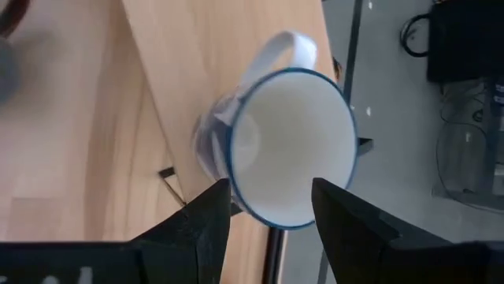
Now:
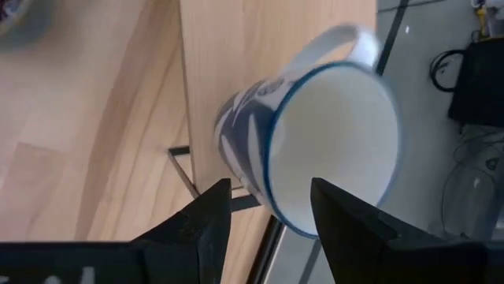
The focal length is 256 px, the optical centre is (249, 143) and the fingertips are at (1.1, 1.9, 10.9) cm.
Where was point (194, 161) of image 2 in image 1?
[180, 180]
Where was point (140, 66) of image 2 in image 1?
[114, 100]
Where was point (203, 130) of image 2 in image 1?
[183, 149]
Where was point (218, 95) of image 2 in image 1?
[190, 114]
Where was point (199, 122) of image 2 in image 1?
[178, 142]
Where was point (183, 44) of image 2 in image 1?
[146, 77]
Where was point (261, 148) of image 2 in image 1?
[226, 162]
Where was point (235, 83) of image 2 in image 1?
[204, 100]
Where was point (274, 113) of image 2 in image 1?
[230, 128]
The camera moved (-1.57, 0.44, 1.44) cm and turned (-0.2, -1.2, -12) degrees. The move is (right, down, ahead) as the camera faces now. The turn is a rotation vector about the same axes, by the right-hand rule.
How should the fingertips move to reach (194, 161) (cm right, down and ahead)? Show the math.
Match in image 1: (180, 180)
Lens distortion: small
With the camera's turn undone = (180, 180) rotated by (0.2, 1.2, 12) degrees = (180, 164)
Shift in x = 180 - 194 = -14 px
Pixels from centre = 180 - 249 = -69 px
Depth = (focal length * move right - pixels from centre * move ahead) / shift = (256 * (-1.57) - (-69) * 1.44) / (-14) = (-401.92 - (-99.36)) / (-14) = -302.56 / (-14) = 21.6 cm
Right of the camera = (x - centre x) * depth / focal length = (194 - 249) * 21.6 / 256 = -4.6 cm
Down from the camera = (y - centre y) * depth / focal length = (161 - 143) * 21.6 / 256 = 1.5 cm
From the fingertips = (right, down, depth) - fingertips = (-4.6, 1.5, 21.6) - (1.1, 1.9, 10.9) = (-5.7, -0.4, 10.7) cm
Between the fingers? no
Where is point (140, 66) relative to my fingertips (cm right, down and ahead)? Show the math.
Match in image 1: (114, 100)
Lens distortion: small
With the camera's turn undone = (114, 100) rotated by (0.2, 1.2, 12) degrees = (132, 73)
Shift in x = 132 - 140 = -8 px, too small to triangulate
Depth by eye: about 30.5 cm
Right of the camera = (x - centre x) * depth / focal length = (140 - 249) * 30.5 / 256 = -13.0 cm
Down from the camera = (y - centre y) * depth / focal length = (66 - 143) * 30.5 / 256 = -9.2 cm
From the fingertips = (right, down, depth) - fingertips = (-13.0, -9.2, 30.5) - (1.1, 1.9, 10.9) = (-14.1, -11.1, 19.6) cm
Between the fingers? no
